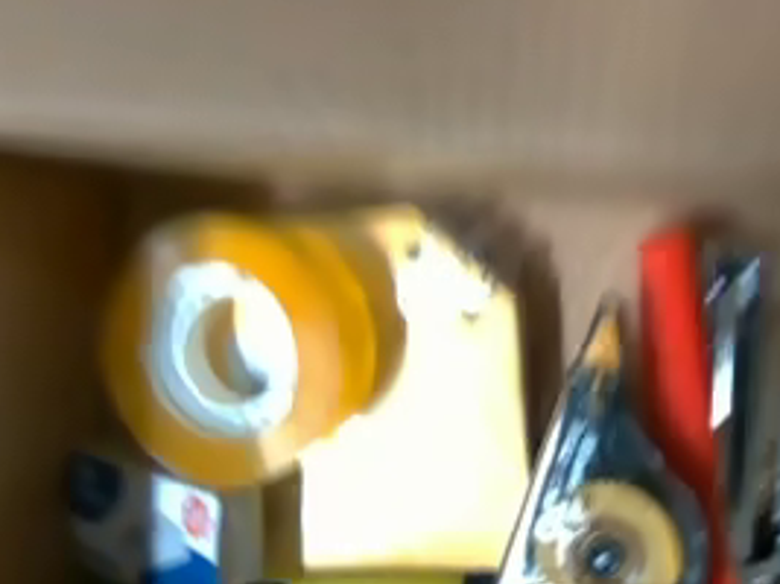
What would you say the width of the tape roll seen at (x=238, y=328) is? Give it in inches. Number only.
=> 2.3
